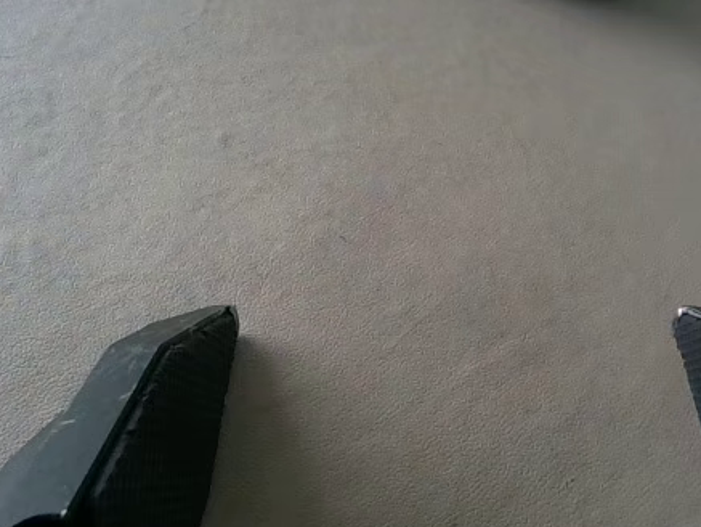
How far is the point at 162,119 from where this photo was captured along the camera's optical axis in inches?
4.87

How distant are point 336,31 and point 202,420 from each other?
93 millimetres

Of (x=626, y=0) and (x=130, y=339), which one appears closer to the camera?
(x=130, y=339)

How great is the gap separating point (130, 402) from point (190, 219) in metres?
0.051

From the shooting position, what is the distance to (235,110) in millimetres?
126

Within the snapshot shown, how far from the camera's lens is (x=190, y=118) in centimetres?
12.5

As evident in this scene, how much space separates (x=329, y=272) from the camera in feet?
0.357

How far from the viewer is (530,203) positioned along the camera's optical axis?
12.0 centimetres

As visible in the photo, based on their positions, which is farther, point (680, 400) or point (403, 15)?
point (403, 15)

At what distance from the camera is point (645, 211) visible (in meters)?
0.121

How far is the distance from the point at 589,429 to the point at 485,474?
0.75 inches

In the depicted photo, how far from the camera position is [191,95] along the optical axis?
5.02 inches

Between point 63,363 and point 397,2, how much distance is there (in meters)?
0.106

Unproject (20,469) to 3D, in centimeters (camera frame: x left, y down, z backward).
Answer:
(3.2, 2.0, -6.3)

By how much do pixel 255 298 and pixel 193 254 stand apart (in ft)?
0.044

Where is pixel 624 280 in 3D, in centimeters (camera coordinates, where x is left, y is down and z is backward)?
(-5.0, 0.3, -11.2)

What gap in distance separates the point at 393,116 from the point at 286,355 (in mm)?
56

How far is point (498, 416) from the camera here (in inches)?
3.81

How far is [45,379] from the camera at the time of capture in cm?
9.6

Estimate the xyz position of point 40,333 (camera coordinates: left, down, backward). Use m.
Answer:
(0.047, 0.011, -0.100)

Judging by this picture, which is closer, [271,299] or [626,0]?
[271,299]
